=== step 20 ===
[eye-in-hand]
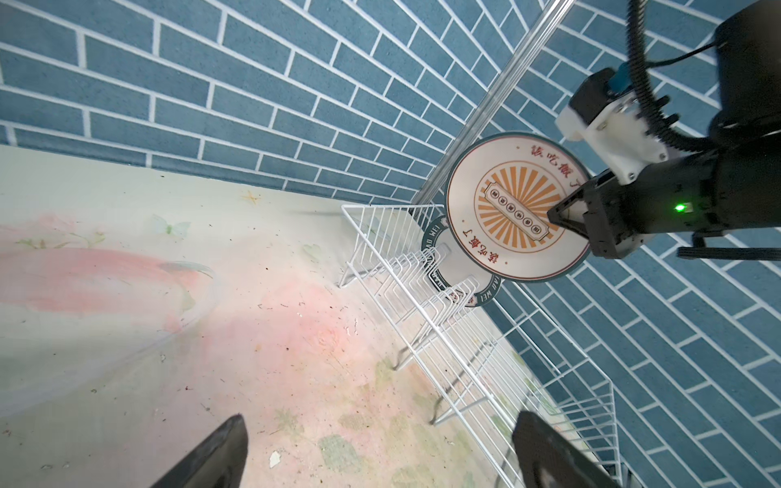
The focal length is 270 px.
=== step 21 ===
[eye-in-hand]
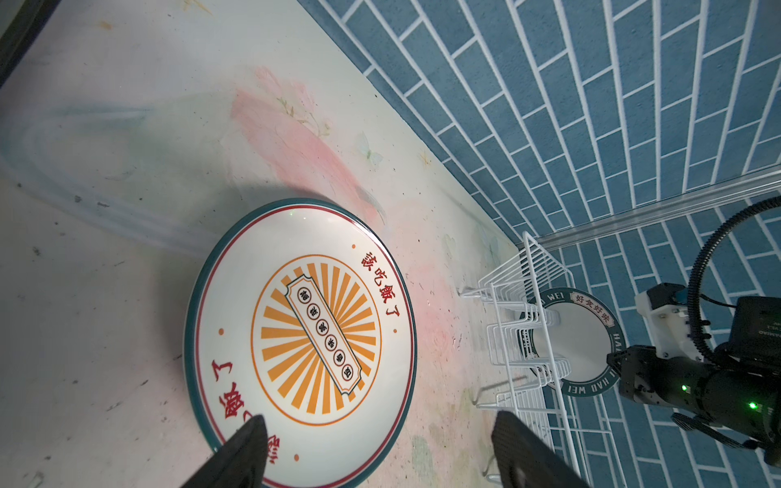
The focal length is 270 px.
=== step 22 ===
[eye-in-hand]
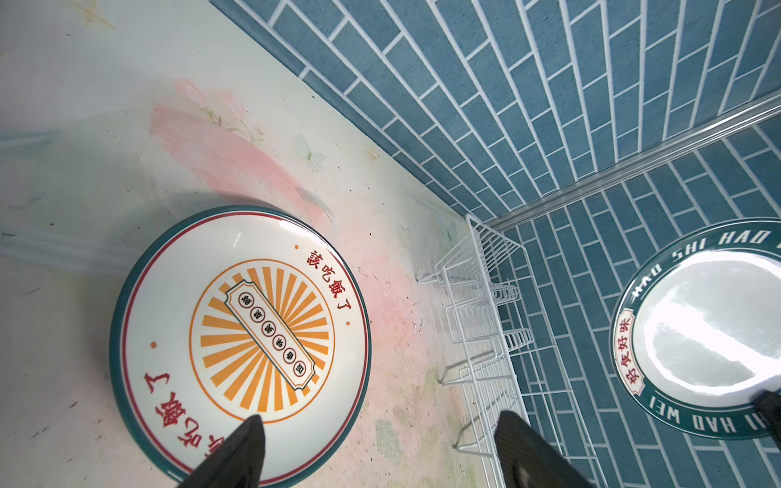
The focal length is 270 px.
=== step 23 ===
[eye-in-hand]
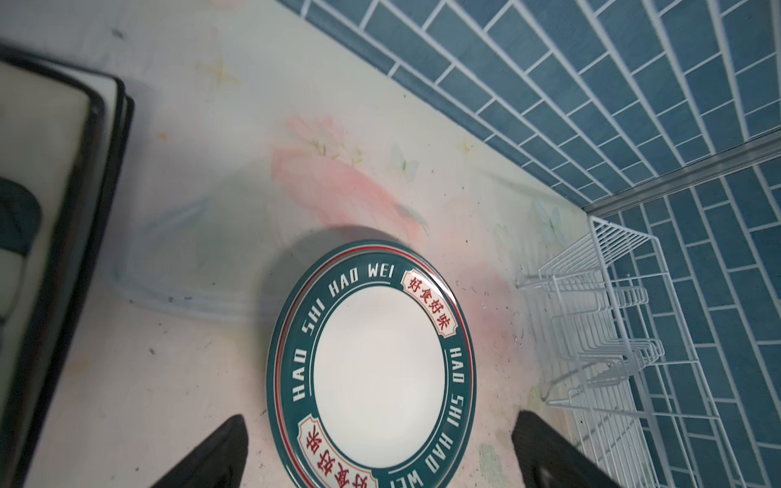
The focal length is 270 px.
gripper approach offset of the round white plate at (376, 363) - 12 cm
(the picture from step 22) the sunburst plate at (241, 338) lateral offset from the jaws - left 11 cm
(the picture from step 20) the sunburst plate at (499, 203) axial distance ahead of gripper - 30 cm
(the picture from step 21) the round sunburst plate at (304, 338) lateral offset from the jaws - left 6 cm
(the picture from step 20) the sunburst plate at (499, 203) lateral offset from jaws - right 17 cm
